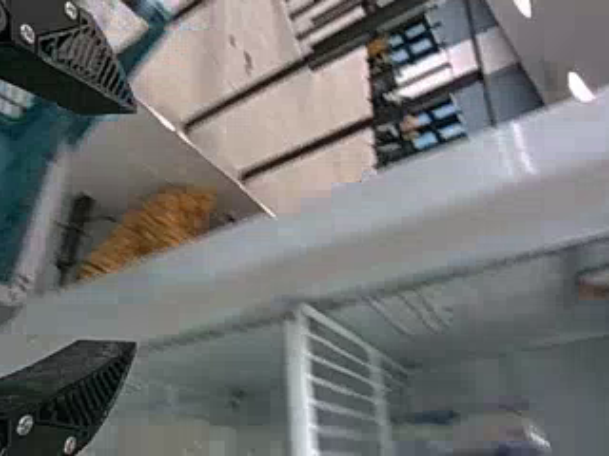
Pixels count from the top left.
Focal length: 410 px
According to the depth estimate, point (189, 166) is 4.1 feet from the camera.
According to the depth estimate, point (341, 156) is 8.1 feet from the camera.
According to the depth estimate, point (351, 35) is 3.8 feet from the camera.
